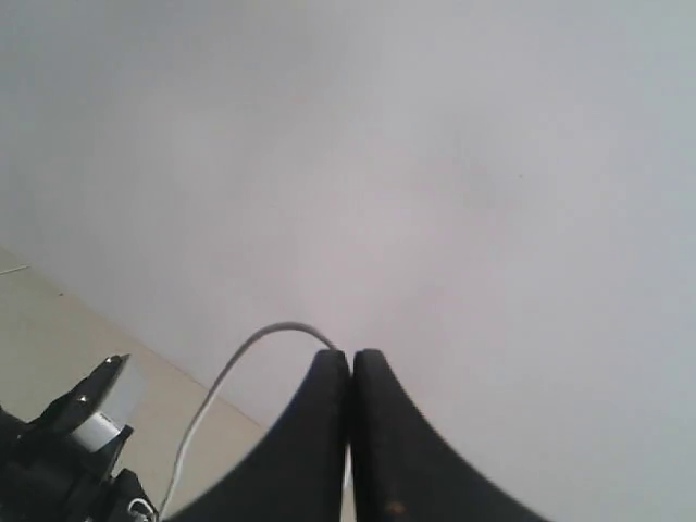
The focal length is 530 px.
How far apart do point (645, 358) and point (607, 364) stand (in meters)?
0.038

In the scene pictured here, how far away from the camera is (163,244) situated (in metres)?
0.917

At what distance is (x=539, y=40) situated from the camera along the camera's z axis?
22.37 inches

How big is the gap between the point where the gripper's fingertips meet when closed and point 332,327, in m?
0.663

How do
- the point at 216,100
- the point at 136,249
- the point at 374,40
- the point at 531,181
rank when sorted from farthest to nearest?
the point at 136,249 → the point at 216,100 → the point at 374,40 → the point at 531,181

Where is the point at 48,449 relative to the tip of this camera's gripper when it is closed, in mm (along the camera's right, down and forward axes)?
(-170, 84, 186)

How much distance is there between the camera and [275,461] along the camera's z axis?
7.4 cm

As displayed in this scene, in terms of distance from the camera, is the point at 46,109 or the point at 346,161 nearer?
the point at 346,161

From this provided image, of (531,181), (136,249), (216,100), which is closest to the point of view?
(531,181)

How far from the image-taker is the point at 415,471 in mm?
72

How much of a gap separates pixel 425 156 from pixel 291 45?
0.238 meters

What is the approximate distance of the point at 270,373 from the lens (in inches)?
33.71

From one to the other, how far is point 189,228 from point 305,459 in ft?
2.771

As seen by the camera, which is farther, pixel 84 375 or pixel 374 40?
pixel 84 375

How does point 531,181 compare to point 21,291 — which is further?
point 21,291

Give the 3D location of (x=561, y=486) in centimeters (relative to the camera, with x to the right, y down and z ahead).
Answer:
(25.9, 29.6, 65.3)

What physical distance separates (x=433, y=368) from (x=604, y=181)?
31.2 cm

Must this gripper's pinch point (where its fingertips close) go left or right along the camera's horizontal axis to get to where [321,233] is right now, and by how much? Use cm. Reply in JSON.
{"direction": "left", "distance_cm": 3.7}

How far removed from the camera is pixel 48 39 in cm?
94.8

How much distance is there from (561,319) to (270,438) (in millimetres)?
592

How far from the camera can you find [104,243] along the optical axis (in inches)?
39.00

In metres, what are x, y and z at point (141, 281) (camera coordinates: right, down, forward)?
(-0.365, 0.072, 0.963)

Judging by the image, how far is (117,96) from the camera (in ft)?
2.932

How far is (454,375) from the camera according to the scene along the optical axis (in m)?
0.694

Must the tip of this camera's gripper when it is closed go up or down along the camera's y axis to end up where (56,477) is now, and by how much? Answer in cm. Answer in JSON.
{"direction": "down", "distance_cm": 10.0}

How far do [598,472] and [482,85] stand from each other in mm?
465

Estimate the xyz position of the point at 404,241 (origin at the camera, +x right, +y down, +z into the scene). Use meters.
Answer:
(0.074, 0.001, 0.692)
